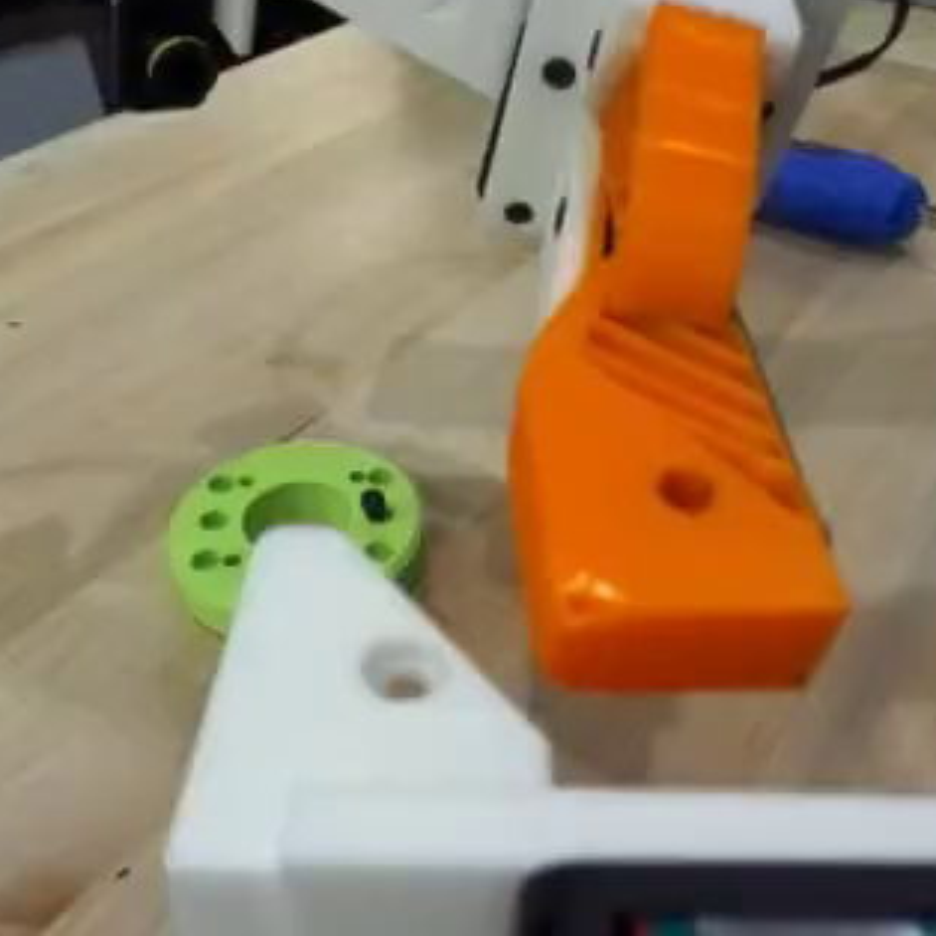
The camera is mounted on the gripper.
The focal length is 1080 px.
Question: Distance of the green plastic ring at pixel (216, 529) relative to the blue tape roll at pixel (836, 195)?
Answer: Close to 36.3 cm.

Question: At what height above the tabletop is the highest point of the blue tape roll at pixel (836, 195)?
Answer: Its top is 4.3 cm up.

